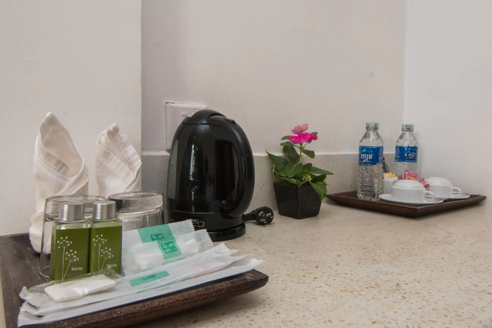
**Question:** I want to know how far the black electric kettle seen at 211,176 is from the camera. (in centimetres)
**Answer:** 72.7 cm.

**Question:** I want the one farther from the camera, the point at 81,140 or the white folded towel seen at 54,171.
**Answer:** The point at 81,140.

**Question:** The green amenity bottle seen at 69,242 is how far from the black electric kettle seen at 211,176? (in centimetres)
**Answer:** 27.8 cm.

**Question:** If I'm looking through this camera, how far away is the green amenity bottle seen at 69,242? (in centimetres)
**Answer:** 48.7 cm.

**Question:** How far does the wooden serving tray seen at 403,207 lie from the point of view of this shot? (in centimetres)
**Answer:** 92.8 cm.

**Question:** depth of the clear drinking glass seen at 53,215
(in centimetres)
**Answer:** 53.0 cm.

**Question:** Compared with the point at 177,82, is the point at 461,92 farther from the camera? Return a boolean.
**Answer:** True

